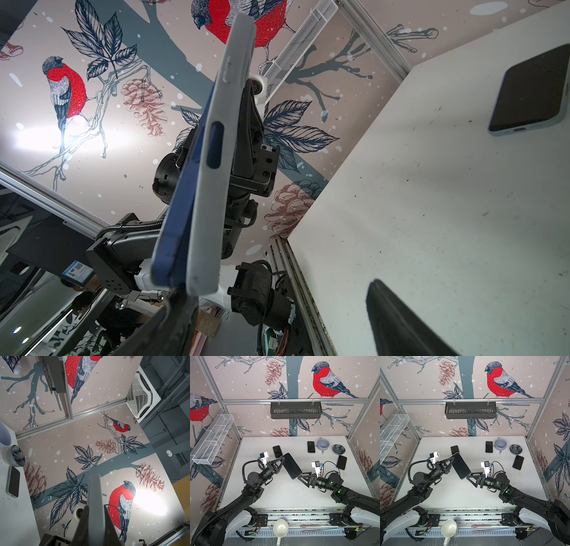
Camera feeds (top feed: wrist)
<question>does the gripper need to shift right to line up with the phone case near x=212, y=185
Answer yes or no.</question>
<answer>no</answer>
